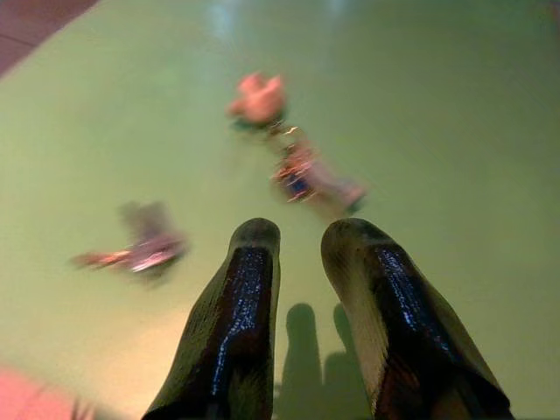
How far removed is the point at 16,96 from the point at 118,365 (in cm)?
22.5

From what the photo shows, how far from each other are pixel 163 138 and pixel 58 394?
0.541 feet

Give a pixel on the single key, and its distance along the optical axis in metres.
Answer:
(140, 248), 0.203 metres

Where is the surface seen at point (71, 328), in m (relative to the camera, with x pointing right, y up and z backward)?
(-0.105, -0.060, -0.180)

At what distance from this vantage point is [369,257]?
76 mm

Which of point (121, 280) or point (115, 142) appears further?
point (115, 142)

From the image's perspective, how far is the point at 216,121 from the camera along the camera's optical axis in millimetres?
268

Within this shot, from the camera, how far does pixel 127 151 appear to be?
0.809ft

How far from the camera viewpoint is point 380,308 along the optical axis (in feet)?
0.218

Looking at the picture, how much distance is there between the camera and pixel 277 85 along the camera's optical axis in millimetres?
268

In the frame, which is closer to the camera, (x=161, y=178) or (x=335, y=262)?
(x=335, y=262)

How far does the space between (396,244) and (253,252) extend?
0.032 metres

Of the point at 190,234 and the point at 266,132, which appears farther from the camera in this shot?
the point at 266,132

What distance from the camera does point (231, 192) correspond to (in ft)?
0.762

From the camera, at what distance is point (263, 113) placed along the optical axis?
265mm

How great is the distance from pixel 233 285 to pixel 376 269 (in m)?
0.029

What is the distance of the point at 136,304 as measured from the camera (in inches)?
7.36

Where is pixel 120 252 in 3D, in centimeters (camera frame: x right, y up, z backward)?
(-9.0, -2.4, -20.1)
